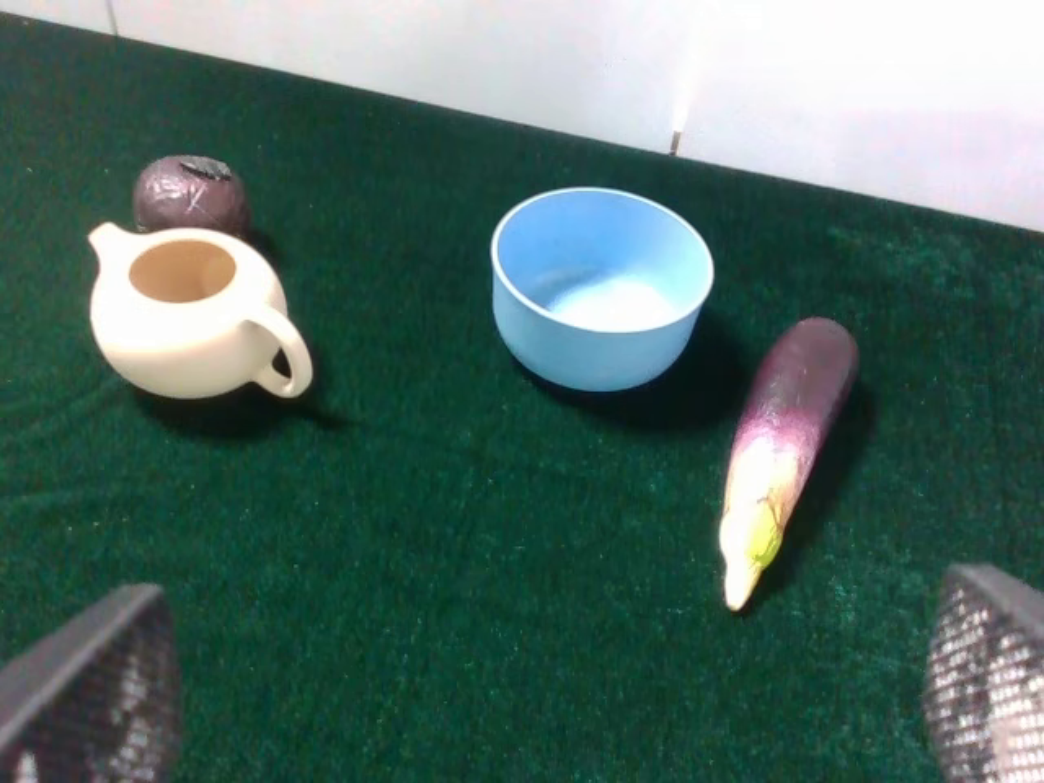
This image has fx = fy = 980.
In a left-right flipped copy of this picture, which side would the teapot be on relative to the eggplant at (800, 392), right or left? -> Right
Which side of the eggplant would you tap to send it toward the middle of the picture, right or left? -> Right
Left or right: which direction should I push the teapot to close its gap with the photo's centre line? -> Right
